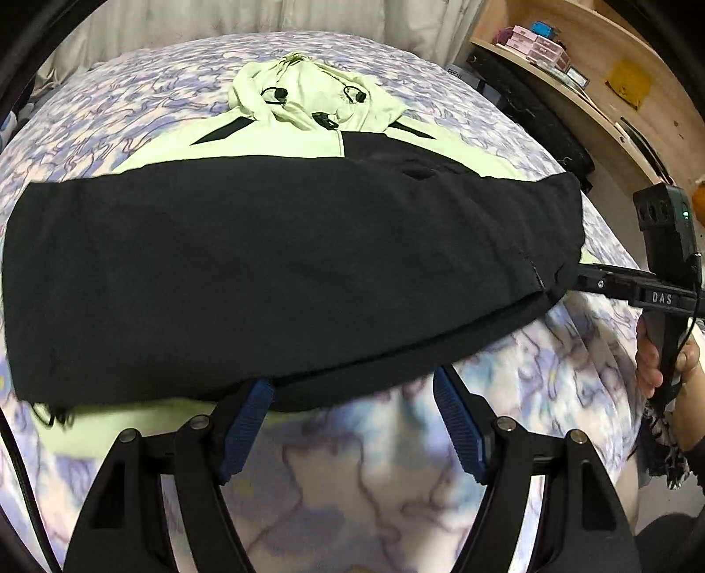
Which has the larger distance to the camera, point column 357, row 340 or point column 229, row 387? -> point column 357, row 340
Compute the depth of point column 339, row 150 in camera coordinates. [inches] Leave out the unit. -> 9
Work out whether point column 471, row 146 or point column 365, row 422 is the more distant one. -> point column 471, row 146
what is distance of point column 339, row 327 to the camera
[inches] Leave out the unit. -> 5
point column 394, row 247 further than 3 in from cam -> Yes.
